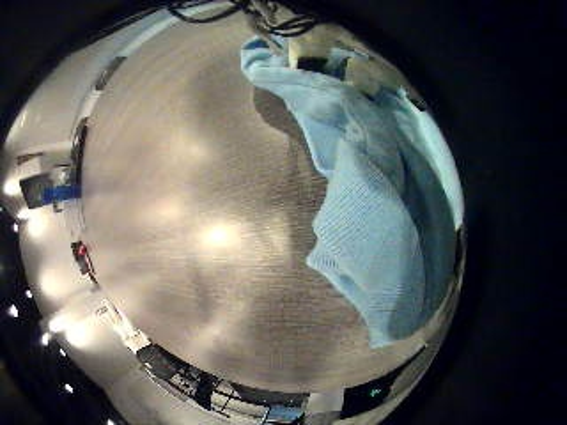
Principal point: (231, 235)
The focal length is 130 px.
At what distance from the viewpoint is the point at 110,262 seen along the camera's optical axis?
0.273 meters

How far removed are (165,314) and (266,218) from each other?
8.61 inches

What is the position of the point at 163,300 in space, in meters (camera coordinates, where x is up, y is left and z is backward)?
(-0.096, 0.100, -0.173)

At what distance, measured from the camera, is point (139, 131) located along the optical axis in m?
0.120

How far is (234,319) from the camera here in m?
0.120

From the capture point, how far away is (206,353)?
0.171 m

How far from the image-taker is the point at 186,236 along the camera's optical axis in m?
0.119

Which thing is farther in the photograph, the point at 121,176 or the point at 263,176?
the point at 121,176

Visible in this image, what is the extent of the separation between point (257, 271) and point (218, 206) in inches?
2.25

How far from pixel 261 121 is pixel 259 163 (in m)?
0.031

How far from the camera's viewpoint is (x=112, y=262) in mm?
263

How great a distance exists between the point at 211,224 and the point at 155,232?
8.1 cm

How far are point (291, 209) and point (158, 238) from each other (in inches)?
5.35

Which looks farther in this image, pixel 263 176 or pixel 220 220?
pixel 220 220

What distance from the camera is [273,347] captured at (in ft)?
0.358

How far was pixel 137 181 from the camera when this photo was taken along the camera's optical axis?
0.449 feet

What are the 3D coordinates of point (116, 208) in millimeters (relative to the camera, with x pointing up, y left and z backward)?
(48, 199, -182)

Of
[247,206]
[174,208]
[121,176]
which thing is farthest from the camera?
[121,176]

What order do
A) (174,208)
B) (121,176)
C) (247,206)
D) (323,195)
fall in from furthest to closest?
(121,176), (174,208), (247,206), (323,195)

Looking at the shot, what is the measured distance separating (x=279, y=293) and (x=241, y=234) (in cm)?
5.3

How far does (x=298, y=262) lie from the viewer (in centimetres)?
8.2

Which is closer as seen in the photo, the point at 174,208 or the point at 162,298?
the point at 174,208

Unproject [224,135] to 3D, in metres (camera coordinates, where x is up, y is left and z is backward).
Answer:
(0.073, 0.005, -0.081)
